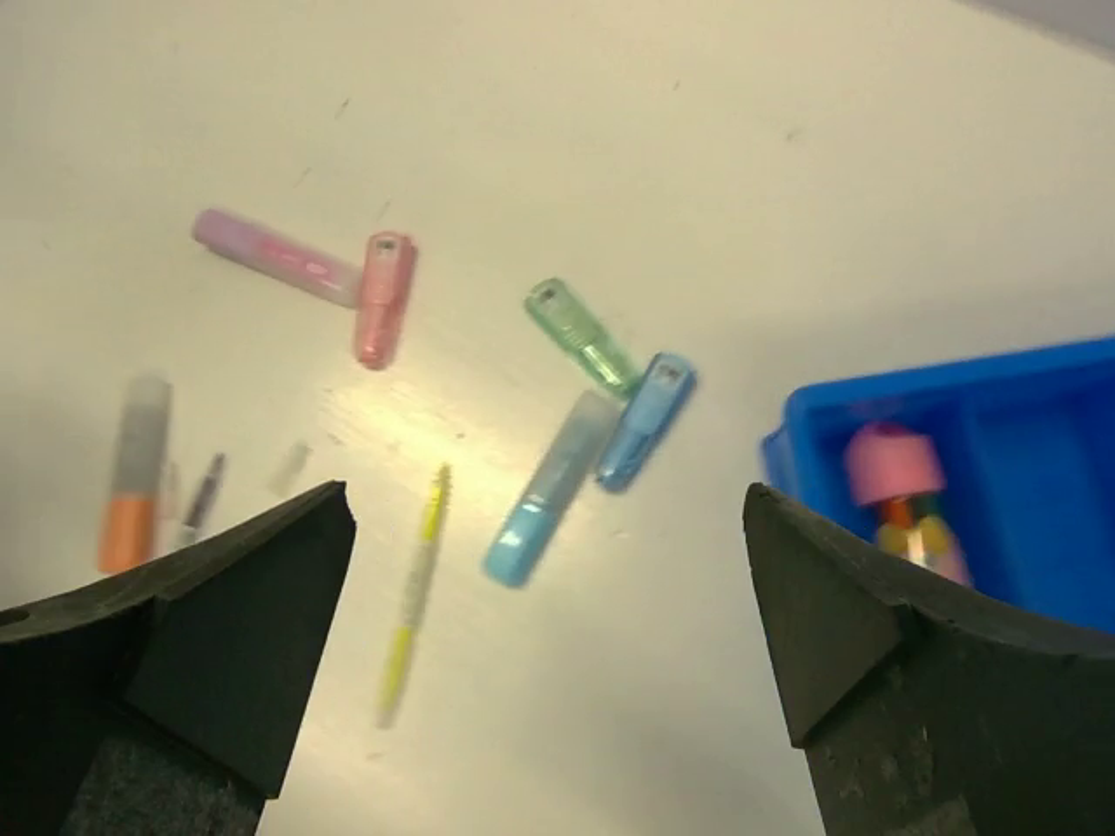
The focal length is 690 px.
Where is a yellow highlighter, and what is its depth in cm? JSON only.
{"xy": [392, 680], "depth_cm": 37.1}
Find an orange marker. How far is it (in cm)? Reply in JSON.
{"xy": [129, 530], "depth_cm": 38.9}
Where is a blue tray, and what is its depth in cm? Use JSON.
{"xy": [1020, 425], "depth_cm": 37.0}
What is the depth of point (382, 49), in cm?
47.3
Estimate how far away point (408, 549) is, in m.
0.388
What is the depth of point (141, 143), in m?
0.469
